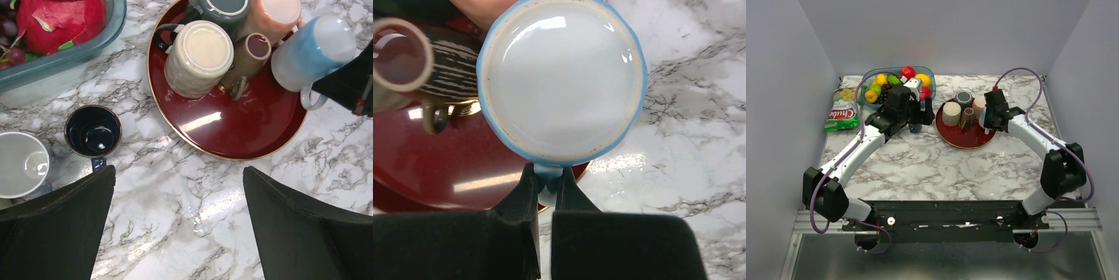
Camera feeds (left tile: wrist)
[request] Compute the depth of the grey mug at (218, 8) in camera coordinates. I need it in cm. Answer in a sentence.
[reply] Along the camera's viewing axis, the grey mug at (218, 8) is 31.3 cm out.
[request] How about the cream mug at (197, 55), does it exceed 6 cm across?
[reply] yes
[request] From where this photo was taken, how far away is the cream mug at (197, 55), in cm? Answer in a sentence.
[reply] The cream mug at (197, 55) appears at a camera distance of 30.0 cm.
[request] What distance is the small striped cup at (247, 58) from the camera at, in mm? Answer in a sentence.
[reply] In this image, the depth of the small striped cup at (247, 58) is roughly 325 mm.
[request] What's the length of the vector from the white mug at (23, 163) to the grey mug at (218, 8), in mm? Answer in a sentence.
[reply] As the crow flies, the white mug at (23, 163) to the grey mug at (218, 8) is 343 mm.
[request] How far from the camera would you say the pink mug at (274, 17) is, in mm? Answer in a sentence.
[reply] The estimated depth of the pink mug at (274, 17) from the camera is 333 mm.
